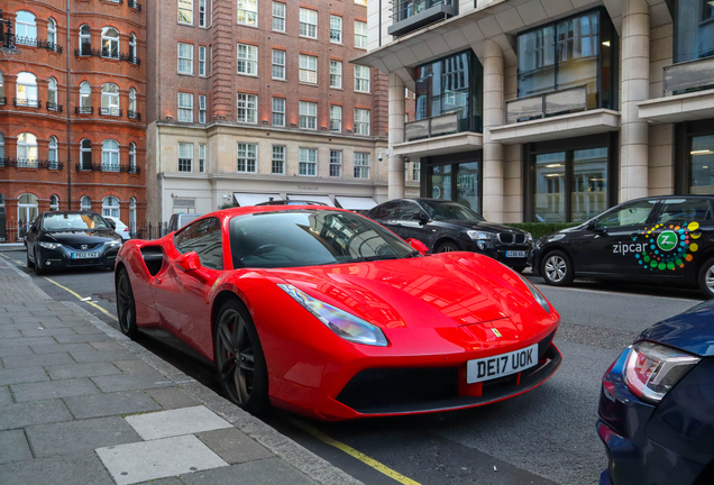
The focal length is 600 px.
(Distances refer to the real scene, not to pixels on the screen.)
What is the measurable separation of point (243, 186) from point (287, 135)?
4.85 metres

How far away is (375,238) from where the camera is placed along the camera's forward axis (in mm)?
4652

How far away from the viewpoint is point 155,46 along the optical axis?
39562 millimetres

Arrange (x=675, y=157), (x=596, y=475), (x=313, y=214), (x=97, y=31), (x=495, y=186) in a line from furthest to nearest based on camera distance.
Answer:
(x=97, y=31) > (x=495, y=186) > (x=675, y=157) > (x=313, y=214) > (x=596, y=475)

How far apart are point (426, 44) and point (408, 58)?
1437 mm

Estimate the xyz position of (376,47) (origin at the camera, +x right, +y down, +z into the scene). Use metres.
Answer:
(0.86, -8.55, 26.22)

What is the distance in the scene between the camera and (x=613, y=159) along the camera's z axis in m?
18.2

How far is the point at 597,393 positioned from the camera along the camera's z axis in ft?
12.8

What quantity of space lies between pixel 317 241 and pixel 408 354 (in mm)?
1544

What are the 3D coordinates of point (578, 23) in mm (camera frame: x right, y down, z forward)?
(6923, -6853, 18641)

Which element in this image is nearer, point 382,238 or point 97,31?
point 382,238

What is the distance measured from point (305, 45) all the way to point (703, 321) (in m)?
42.6

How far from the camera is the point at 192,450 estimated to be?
8.93ft

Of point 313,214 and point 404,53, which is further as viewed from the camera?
point 404,53

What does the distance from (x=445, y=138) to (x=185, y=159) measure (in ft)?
73.5

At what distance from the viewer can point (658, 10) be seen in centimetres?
1697

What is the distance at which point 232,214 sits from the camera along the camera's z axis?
460cm

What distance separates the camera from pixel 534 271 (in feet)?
37.3

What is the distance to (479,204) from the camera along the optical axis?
22891mm

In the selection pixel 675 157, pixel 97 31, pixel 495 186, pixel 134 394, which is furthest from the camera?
pixel 97 31

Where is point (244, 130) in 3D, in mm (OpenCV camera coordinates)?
(-7400, -7327, 39156)

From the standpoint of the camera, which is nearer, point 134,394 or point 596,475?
point 596,475

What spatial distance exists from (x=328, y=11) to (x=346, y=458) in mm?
43742
